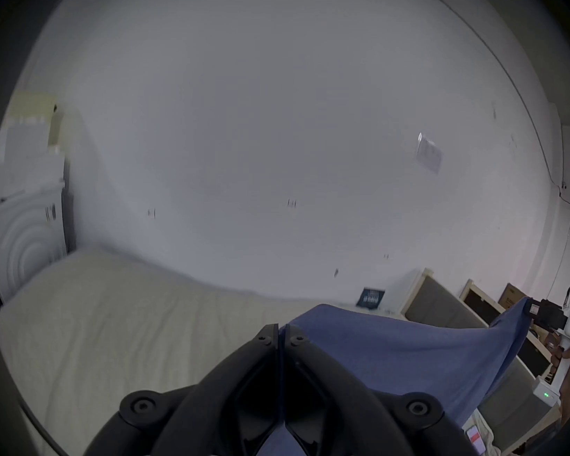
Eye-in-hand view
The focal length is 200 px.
In the real scene, the spot at pixel 367,151 and the spot at pixel 172,130 are separated by 89 centimetres, point to point.
In the real scene, the spot at pixel 258,284 and the spot at pixel 196,361 are separated by 53 centimetres, point to point.
In the real scene, the spot at pixel 118,252 and the spot at pixel 257,213 are separated by 81 centimetres, point to point.
The depth of the spot at pixel 258,284 is 96 centimetres.
The distance between the camera and the spot at pixel 118,252 comes out to 82 centimetres.
The spot at pixel 262,172 lies at roughly 82 centimetres from the camera.
The spot at pixel 367,151 sits 84 centimetres from the camera.
